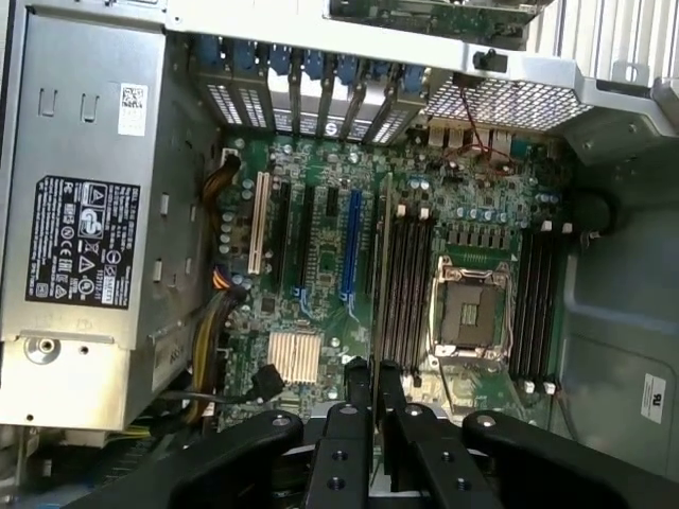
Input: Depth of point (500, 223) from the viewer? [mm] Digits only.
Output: 387
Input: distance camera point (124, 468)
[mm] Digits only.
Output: 290
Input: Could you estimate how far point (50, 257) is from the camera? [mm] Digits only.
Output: 209
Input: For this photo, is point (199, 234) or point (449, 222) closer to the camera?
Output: point (199, 234)
